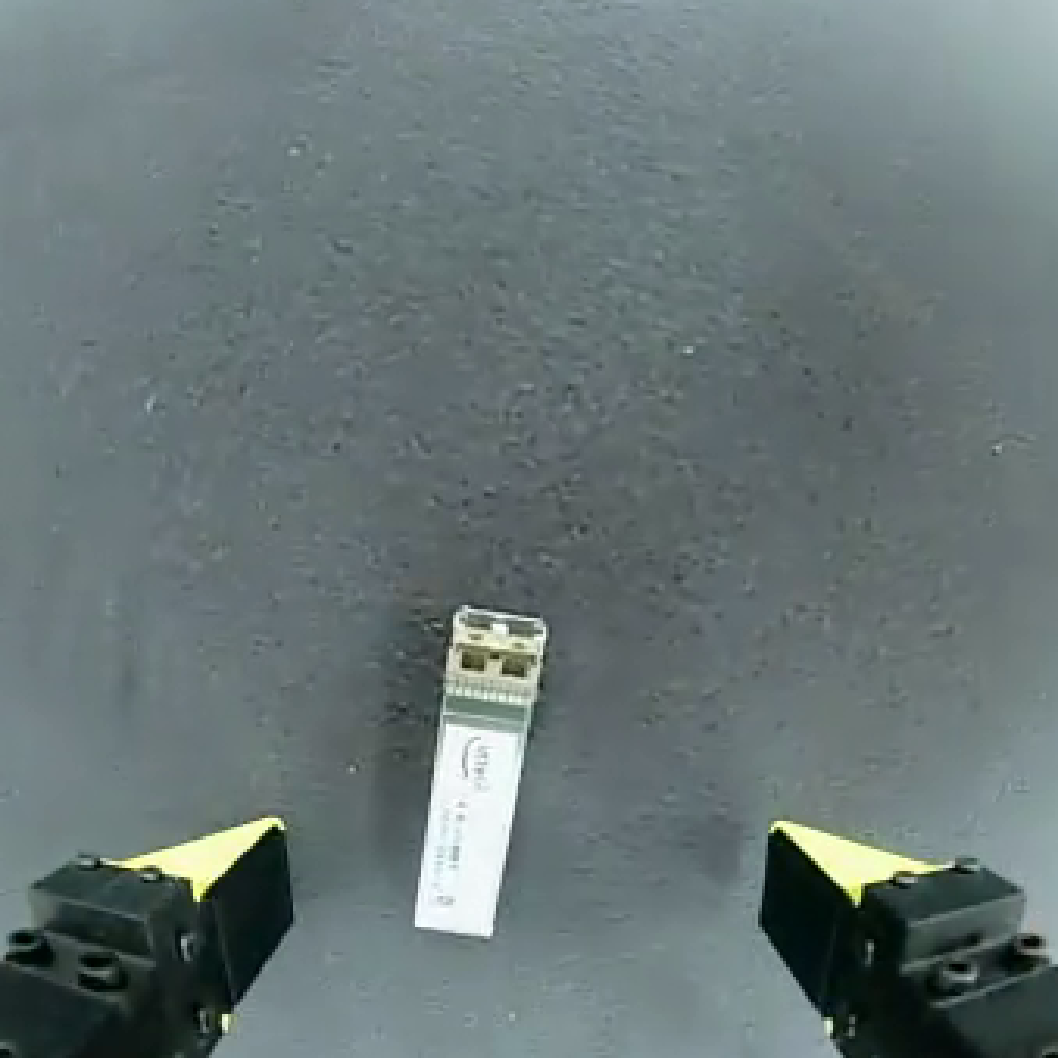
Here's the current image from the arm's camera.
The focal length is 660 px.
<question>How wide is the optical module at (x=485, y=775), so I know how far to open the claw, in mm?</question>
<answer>Maybe 13 millimetres.</answer>
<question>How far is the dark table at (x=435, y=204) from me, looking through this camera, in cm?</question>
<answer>Roughly 10.0 centimetres.</answer>
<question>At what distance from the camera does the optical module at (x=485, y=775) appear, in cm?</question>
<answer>About 9.9 centimetres from the camera.</answer>
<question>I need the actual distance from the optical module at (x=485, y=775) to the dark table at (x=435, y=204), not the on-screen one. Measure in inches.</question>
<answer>Around 3.8 inches.</answer>
